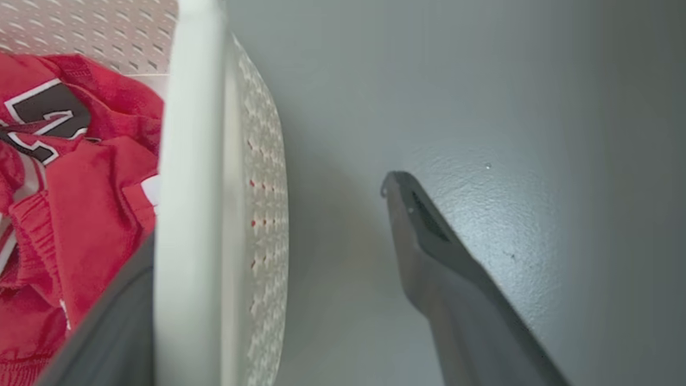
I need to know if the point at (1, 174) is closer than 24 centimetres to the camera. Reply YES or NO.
YES
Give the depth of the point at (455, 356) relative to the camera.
I'd say 7.5 centimetres.
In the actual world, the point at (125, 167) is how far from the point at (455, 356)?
Just about 13.6 centimetres.
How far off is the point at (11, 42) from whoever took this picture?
The depth is 15.1 centimetres.
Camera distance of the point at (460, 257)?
It's about 8.4 centimetres away.
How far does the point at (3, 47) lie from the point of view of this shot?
Maybe 15.3 centimetres.
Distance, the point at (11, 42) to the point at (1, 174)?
I get 5.5 centimetres.
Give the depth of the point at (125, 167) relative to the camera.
15.7 centimetres, roughly.
